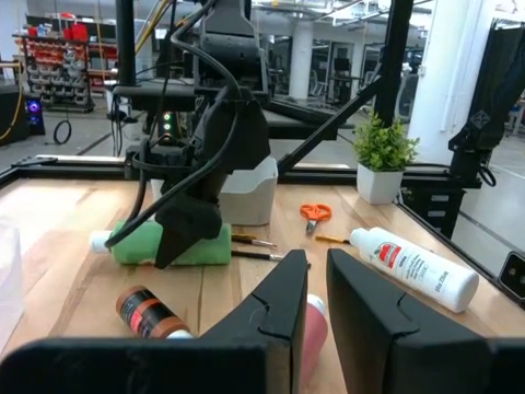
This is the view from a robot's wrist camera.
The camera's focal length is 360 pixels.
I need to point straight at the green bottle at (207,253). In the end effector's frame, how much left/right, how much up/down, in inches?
4.0 inches to the left / 5.6 inches down.
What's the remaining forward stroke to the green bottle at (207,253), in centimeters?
26.6 centimeters.
